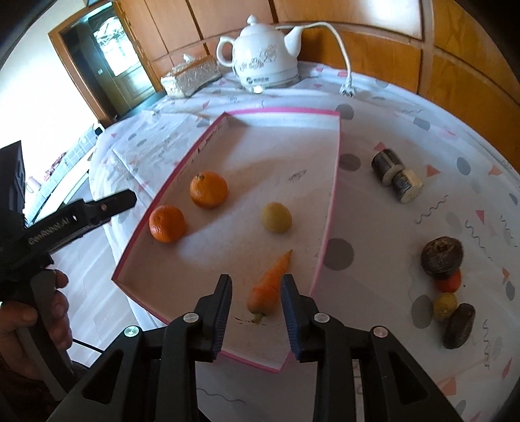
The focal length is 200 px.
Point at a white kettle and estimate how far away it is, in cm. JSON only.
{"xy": [266, 55], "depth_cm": 31.1}
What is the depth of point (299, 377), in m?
0.122
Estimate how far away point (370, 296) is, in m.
0.143
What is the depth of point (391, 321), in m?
0.126
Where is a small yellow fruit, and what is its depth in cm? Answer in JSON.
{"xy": [276, 217], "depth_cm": 17.4}
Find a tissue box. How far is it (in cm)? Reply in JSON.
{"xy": [192, 78], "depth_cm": 48.2}
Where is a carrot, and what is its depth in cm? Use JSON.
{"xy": [270, 282], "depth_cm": 15.1}
